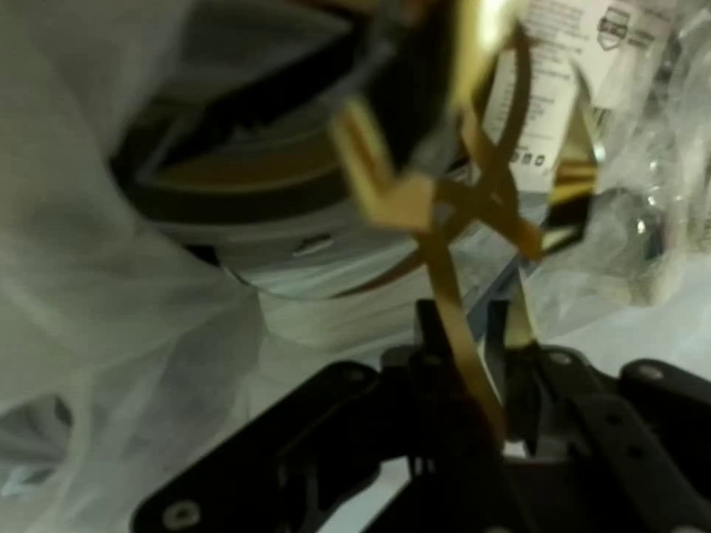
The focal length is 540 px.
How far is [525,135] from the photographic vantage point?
148mm

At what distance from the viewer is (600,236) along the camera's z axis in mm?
179

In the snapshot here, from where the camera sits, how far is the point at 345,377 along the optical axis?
4.65 inches

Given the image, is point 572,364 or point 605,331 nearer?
point 572,364

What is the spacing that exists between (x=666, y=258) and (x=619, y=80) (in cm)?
6.4

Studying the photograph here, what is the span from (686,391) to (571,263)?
0.076m

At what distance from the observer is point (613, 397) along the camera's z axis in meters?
0.104

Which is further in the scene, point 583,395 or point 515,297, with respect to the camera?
point 515,297

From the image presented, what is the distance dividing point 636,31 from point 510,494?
0.134 m

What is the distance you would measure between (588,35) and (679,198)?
0.217 feet

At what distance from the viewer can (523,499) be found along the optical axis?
0.272 ft

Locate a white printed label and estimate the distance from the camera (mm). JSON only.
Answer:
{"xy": [545, 112], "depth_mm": 147}

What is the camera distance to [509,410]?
0.140 metres

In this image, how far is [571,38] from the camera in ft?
0.461

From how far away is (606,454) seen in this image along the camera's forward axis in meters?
0.087

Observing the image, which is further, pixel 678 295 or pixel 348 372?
pixel 678 295

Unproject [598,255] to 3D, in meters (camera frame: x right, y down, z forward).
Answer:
(0.082, -0.004, 0.181)

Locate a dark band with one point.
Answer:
(241, 206)

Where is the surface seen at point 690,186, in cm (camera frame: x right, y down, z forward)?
(10.7, -2.5, 17.1)
